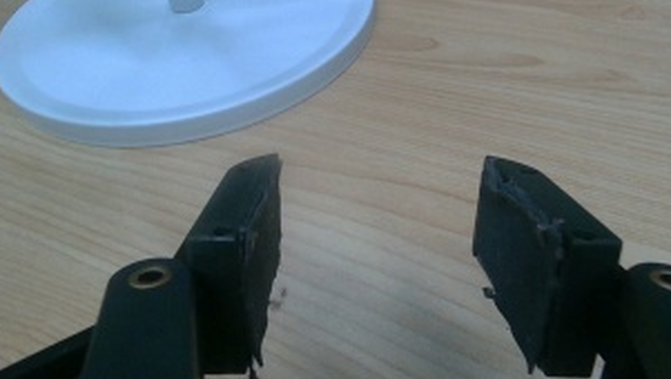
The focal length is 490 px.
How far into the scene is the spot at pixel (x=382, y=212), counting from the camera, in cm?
17.8

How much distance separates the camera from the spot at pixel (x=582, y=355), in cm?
7.8

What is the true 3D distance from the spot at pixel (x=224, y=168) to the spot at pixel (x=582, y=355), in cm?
15.2

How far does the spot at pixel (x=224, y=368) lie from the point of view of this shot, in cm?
8.0

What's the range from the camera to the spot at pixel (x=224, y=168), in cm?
19.9

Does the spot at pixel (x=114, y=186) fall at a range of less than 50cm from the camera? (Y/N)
Y.

